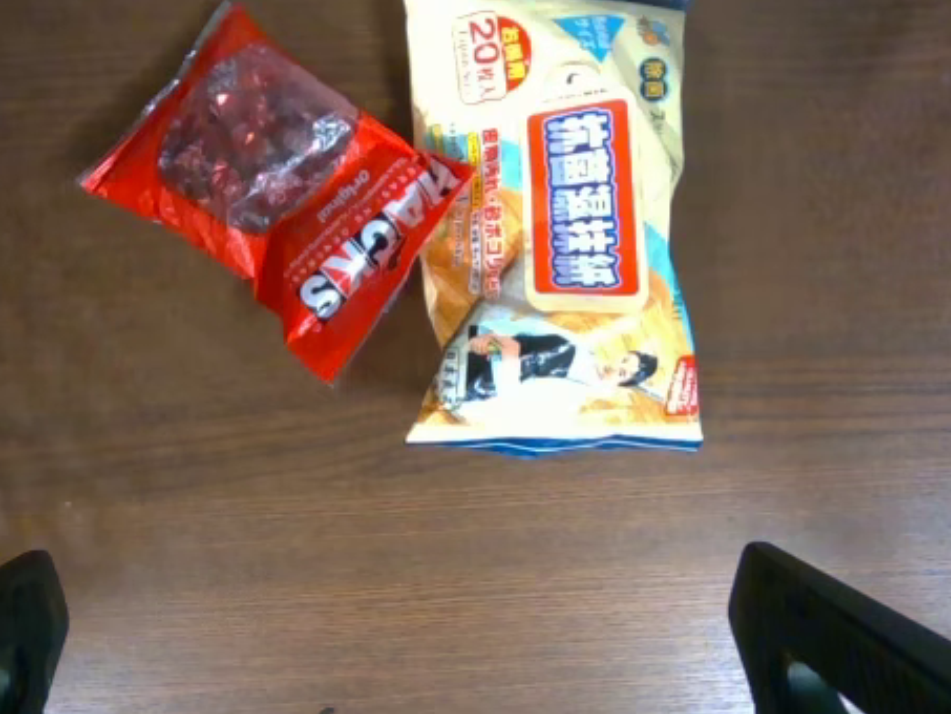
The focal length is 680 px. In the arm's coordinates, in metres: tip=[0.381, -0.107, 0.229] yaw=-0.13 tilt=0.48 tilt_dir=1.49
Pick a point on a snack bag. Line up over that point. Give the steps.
Snack bag: pixel (255, 162)
Spot straight below the gripper: (410, 434)
Gap right in the picture ≈ -0.070 m
Gap up in the picture ≈ 0.118 m
Picture right, in the arm's axes = (cos(yaw), sin(yaw)) = (cos(-0.13), sin(-0.13)) = (0.992, -0.130)
Picture up, in the arm's axes = (-sin(yaw), cos(yaw)) = (0.130, 0.992)
Move = gap right · picture right + gap up · picture up = -0.070 · (0.992, -0.130) + 0.118 · (0.130, 0.992) = (-0.054, 0.126) m
Target = tip + move = (0.381, -0.107) + (-0.054, 0.126) = (0.327, 0.019) m
Length of the move = √((-0.054)² + 0.126²) = 0.137 m
Already lined up (within 0.02 m)? 0.137 ≥ 0.02, so no
